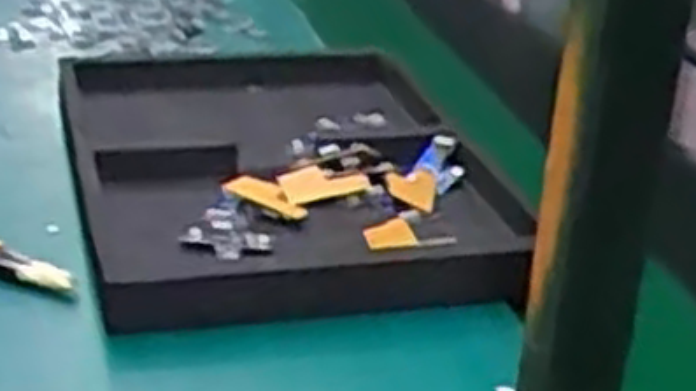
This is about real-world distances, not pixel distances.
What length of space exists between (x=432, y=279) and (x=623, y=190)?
194 millimetres

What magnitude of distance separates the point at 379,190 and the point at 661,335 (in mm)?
309

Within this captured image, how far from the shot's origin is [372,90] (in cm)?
111.4

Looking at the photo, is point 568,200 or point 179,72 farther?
point 179,72

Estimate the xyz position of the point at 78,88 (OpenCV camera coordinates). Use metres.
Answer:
(-0.225, -0.089, 1.074)

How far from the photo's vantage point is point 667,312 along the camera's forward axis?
2.108 ft

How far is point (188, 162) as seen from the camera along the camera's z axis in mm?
925

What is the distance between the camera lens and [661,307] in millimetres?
644

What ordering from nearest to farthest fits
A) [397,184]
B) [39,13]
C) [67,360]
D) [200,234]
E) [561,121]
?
[561,121] < [67,360] < [200,234] < [397,184] < [39,13]

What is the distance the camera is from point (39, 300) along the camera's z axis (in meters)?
0.77

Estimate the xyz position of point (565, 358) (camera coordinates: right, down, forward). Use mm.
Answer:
(114, 86, 665)

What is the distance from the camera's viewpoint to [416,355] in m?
0.73

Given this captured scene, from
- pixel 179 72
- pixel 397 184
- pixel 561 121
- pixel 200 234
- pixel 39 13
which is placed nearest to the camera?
pixel 561 121

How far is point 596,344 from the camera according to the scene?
0.66 metres

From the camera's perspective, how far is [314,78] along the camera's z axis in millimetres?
1121

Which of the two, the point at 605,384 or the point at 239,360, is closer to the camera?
the point at 605,384

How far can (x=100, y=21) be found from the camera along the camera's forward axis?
1270 millimetres

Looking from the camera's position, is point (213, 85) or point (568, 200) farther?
point (213, 85)

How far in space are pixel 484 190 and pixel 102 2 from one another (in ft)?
1.72

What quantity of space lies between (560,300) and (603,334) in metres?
0.03

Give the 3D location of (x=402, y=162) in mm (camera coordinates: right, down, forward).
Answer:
(40, -24, 927)

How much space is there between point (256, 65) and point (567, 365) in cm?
54.8

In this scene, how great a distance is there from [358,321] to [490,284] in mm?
88
